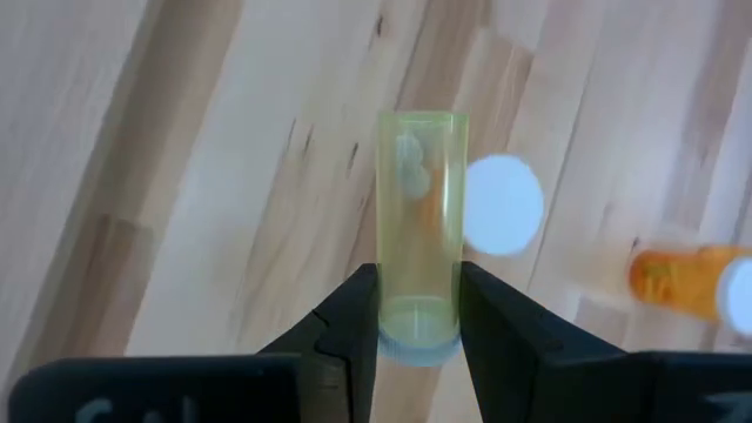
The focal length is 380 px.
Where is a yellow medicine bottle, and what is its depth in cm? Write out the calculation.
Location: (420, 223)
Edges: (415, 366), (423, 112)
Size in the image = sqrt((423 - 415)**2 + (366 - 112)**2) = 254 px
Actual size ~ 6.4 cm
Distance from the camera = focal length * actual size / size in the image = 380 * 6.4 / 254 = 9.6 cm
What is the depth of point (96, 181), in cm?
18.6
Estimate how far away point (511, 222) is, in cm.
17.0
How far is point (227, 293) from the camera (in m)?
0.203
